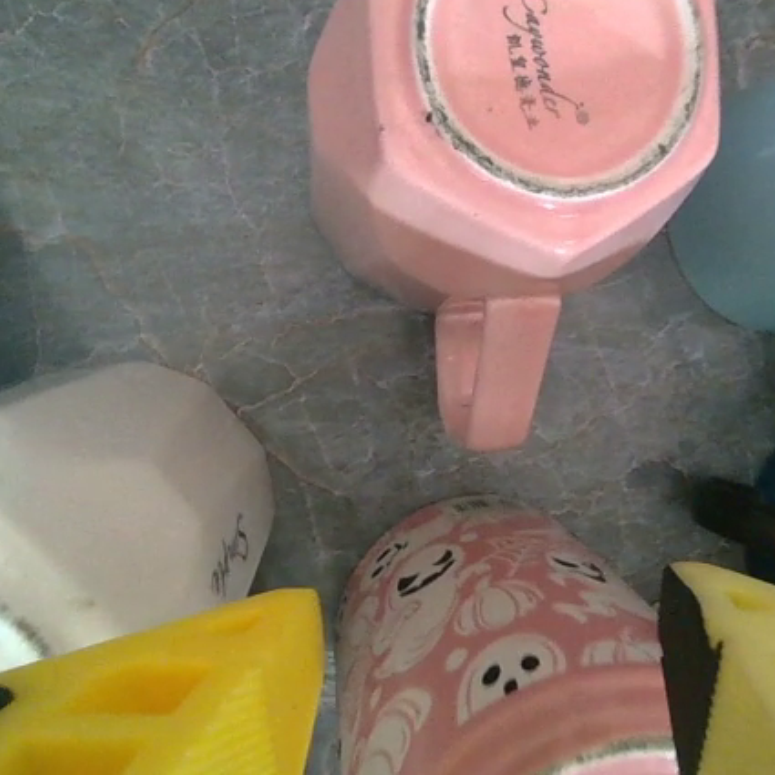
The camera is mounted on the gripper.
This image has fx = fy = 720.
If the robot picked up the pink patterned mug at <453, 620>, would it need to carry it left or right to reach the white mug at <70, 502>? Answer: left
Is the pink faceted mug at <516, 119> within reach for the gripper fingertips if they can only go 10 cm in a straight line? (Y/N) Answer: Y.
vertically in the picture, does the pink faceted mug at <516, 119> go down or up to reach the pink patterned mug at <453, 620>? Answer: down
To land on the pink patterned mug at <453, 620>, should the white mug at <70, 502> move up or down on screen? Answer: down
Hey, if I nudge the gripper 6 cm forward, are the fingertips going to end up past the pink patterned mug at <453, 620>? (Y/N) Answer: Y.
